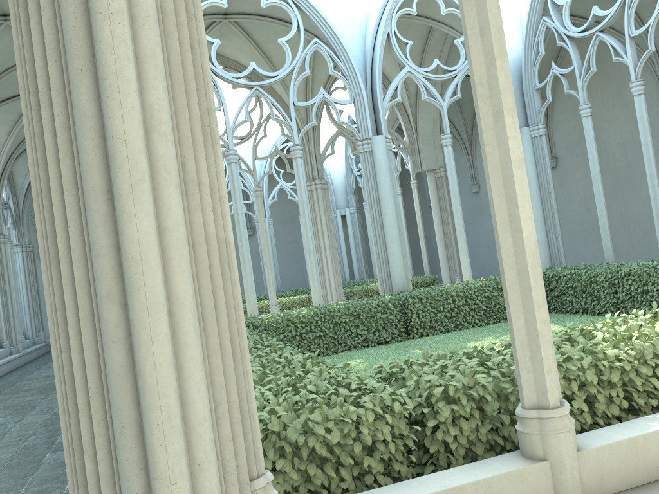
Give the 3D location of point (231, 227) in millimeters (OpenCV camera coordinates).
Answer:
(-392, -78, 2281)

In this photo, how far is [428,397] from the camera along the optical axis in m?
3.08

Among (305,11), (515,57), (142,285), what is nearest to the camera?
(142,285)

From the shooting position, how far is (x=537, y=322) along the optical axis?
2570mm

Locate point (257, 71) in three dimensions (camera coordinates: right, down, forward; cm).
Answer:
(-138, -340, 1101)

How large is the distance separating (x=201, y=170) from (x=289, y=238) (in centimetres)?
2658

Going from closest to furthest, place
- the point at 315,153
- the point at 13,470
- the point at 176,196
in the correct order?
1. the point at 176,196
2. the point at 13,470
3. the point at 315,153

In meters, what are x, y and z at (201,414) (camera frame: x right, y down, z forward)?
(-0.45, 0.59, 2.01)

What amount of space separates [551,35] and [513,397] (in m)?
16.6

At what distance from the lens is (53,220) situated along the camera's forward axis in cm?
207

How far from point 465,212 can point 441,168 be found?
24.3ft

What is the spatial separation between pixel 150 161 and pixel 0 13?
12488 mm

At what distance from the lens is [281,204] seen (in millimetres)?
28759

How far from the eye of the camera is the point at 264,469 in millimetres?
2244

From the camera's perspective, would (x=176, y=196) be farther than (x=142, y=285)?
Yes

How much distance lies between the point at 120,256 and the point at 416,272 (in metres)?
27.7

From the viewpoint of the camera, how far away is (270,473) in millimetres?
2256

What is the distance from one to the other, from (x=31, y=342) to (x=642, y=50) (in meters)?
21.1

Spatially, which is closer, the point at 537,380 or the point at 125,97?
the point at 125,97

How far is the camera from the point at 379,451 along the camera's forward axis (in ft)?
9.05

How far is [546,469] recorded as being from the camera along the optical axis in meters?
2.52

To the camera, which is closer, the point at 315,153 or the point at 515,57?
the point at 515,57

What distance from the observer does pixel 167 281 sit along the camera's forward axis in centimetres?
200
